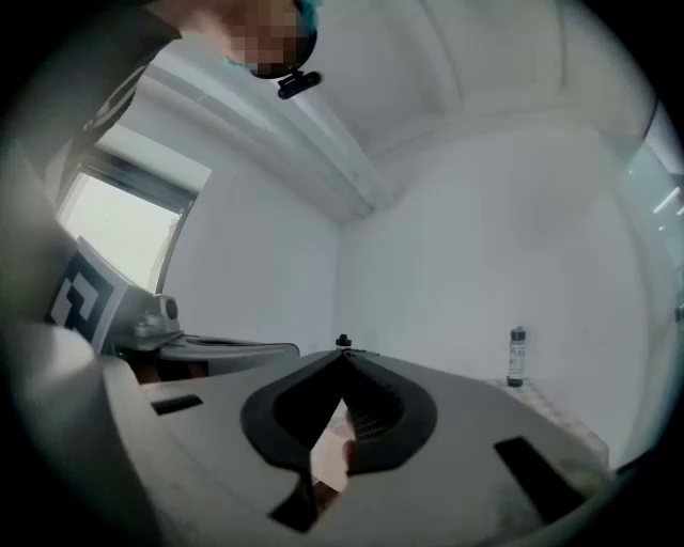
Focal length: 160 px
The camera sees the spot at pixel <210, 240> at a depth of 61 centimeters.
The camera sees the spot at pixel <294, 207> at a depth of 101 centimeters.
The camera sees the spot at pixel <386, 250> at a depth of 70 centimeters.
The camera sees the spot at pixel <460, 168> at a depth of 51 centimeters.
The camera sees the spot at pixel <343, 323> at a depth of 81 centimeters.
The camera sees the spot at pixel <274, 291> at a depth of 86 centimeters.
